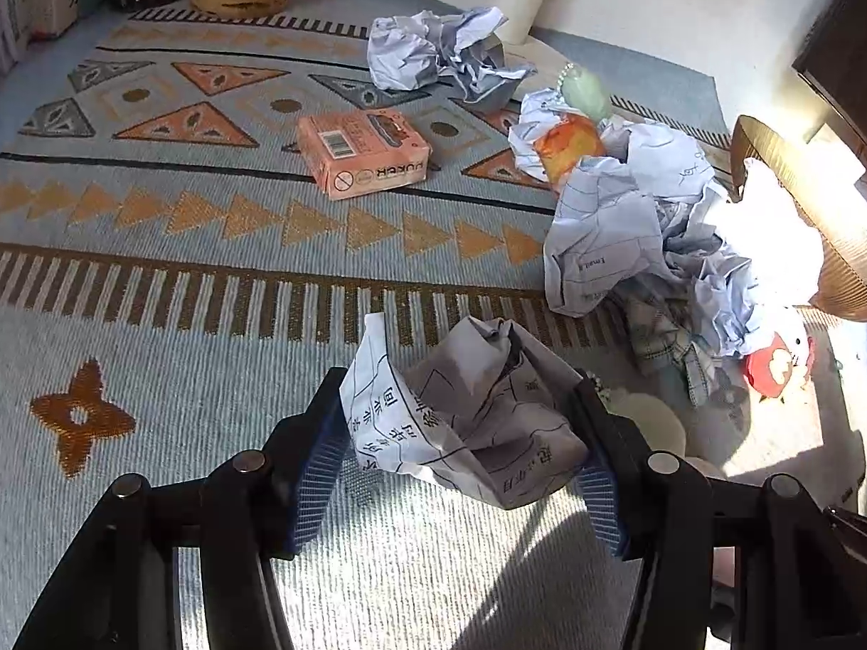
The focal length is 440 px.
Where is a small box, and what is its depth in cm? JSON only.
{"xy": [363, 153], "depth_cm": 19.3}
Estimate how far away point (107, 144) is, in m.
0.17
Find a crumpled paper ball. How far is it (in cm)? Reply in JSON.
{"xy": [437, 50], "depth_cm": 25.6}
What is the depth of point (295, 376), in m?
0.14
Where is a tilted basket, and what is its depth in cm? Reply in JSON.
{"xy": [814, 231], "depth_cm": 20.1}
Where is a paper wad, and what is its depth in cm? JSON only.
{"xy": [473, 423], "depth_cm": 9.2}
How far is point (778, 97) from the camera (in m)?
0.53
